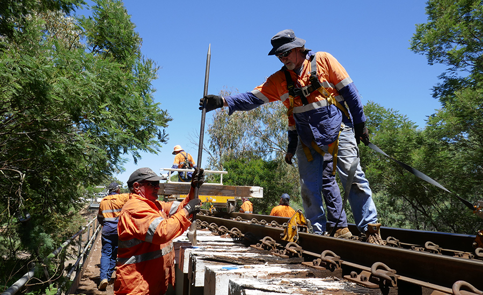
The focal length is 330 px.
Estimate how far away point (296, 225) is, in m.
3.131
